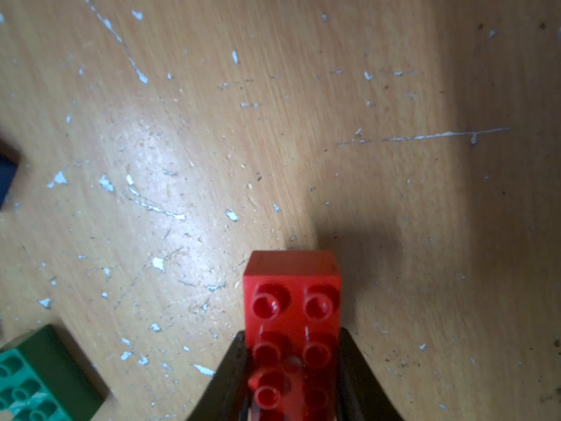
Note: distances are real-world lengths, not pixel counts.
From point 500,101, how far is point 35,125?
23.1 centimetres

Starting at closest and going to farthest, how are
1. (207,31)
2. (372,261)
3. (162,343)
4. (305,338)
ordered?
(305,338) → (207,31) → (372,261) → (162,343)

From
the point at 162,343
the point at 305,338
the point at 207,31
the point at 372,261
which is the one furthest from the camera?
the point at 162,343

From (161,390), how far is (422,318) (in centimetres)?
17.3

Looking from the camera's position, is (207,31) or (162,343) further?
(162,343)

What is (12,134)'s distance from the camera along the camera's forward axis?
0.12m

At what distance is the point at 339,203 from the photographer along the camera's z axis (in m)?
0.12

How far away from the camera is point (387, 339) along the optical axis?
0.462ft

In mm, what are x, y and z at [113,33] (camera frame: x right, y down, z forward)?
(-78, -77, 111)

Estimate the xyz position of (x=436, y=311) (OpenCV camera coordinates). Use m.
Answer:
(0.090, 0.054, 0.135)

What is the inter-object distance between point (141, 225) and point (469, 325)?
0.20m

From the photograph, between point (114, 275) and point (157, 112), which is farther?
point (114, 275)

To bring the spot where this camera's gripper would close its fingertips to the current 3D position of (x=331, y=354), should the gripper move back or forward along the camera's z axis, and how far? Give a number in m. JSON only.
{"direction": "back", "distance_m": 0.025}

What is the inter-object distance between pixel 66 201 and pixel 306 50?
0.486ft

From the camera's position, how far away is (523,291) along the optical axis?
0.13m

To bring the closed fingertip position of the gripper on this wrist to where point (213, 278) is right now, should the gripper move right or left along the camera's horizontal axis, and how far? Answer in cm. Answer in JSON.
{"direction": "left", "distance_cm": 4.1}

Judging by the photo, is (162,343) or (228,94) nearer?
(228,94)

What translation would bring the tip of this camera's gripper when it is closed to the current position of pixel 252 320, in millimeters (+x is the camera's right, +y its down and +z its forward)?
(-11, -18, -23)

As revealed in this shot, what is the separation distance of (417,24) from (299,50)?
0.05 m

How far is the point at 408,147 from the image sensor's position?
0.378 ft

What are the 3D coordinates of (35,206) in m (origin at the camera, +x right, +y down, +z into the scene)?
(-0.137, -0.002, 0.134)

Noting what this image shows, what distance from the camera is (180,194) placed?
0.418 feet

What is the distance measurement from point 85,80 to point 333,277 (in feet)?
0.47

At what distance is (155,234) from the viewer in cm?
13.4

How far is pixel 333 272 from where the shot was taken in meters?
0.07

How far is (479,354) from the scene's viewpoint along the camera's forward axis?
0.14m

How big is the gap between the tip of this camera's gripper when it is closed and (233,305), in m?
0.06
